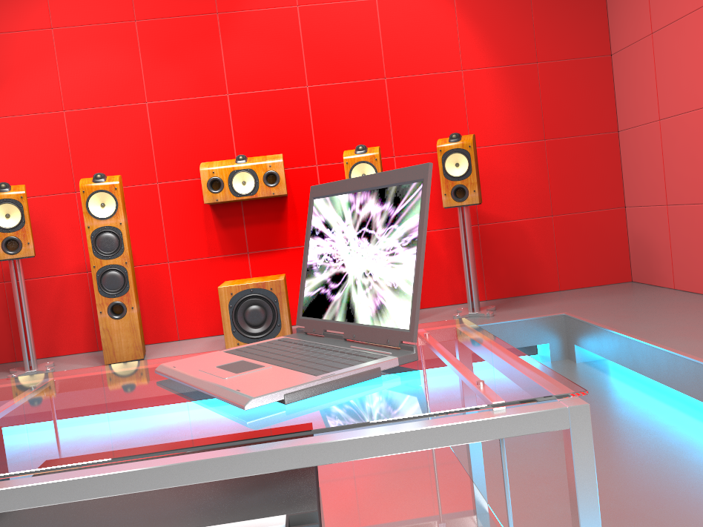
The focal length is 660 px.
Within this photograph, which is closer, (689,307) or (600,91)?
(689,307)

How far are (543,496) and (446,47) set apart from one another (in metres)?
3.03

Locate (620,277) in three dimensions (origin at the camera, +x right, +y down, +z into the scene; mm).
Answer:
(1794, 94, 4376)

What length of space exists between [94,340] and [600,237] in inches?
131

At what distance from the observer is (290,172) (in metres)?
4.16

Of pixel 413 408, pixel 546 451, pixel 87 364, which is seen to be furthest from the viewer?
pixel 87 364

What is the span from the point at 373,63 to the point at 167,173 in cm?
147

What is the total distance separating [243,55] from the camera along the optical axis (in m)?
4.09

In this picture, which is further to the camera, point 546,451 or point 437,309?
point 437,309

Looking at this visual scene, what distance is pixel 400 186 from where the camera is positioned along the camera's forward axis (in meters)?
1.00

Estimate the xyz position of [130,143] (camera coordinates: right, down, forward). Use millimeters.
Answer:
(-1371, -744, 4075)

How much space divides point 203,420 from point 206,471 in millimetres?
99

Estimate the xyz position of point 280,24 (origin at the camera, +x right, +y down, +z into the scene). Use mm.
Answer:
(-443, -1493, 4097)

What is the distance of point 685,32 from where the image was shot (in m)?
3.47

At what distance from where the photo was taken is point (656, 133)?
386 centimetres

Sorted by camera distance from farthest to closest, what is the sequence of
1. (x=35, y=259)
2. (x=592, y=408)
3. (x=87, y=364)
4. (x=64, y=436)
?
(x=35, y=259) > (x=87, y=364) > (x=592, y=408) > (x=64, y=436)

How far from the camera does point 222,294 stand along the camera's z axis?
357cm

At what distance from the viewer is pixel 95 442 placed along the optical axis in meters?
0.76

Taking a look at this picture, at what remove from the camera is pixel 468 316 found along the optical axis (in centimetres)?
378

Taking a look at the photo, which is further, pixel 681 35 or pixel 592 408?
pixel 681 35

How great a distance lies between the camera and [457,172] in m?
3.70

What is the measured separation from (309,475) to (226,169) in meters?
3.20

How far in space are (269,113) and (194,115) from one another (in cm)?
46
